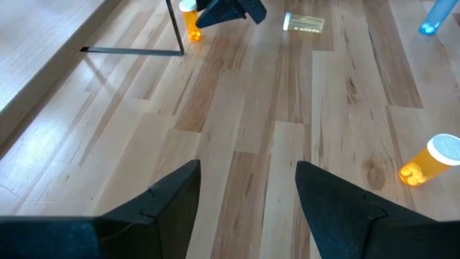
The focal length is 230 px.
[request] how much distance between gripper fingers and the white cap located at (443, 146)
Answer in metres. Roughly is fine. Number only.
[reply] 0.18
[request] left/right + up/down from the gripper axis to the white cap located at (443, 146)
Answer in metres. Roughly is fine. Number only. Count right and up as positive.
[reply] (0.16, -0.02)
